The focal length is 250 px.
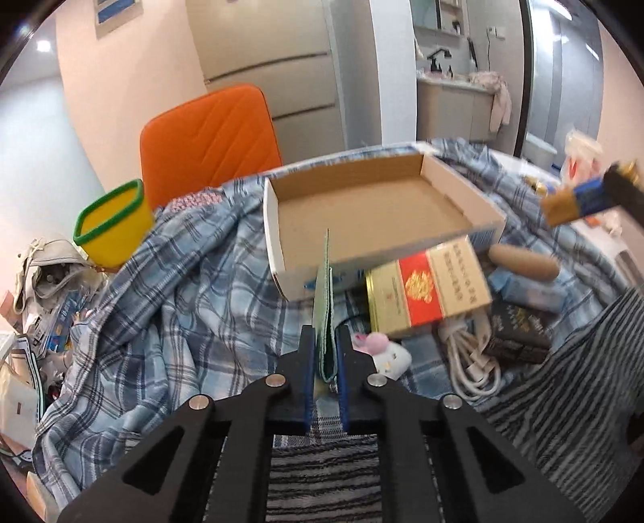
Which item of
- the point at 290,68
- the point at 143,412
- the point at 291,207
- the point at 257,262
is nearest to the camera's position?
the point at 143,412

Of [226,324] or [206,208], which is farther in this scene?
[206,208]

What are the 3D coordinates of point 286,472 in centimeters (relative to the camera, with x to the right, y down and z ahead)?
(-1.9, 11.6, 10.4)

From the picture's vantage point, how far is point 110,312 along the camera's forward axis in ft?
0.544

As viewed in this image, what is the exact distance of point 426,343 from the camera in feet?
0.569

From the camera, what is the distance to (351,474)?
0.095 meters

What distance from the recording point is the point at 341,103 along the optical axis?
1356 millimetres

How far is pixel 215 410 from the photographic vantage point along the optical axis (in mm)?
61

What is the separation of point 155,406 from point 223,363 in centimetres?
7.6

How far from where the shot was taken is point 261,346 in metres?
0.179

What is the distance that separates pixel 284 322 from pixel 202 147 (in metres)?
0.457

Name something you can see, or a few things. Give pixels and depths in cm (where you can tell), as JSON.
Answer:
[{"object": "plaid shirt", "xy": [181, 290], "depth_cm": 23.5}, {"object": "green cloth", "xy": [324, 306]}, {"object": "cardboard tray", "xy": [374, 209], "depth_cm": 29.9}]

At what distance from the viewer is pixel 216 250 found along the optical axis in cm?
28.0

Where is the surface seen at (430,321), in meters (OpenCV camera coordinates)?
(0.072, 0.034, 0.148)

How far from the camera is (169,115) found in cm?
40.6

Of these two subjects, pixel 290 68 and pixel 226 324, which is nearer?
pixel 226 324

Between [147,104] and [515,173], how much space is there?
1656mm

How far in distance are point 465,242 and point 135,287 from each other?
29.7 centimetres
